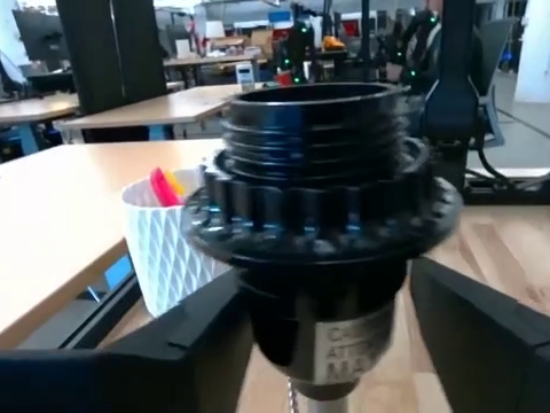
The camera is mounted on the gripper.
From this vantage point, how far off is the black threaded socket at (322, 218)?
Answer: 7.1 centimeters
How far is the black threaded socket at (322, 218) to the point at (322, 348)?
Answer: 3.2 centimeters
In this picture, how far from the camera is the point at (148, 36)?
Answer: 285.5 centimeters
Give me the range from the camera to the point at (101, 54).
Answer: 238.7 centimeters
Is it more than 3.8 centimeters from the camera to the point at (322, 348)? (Y/N)
Answer: Y
Say the depth of the point at (39, 173).
Answer: 105.0 centimeters
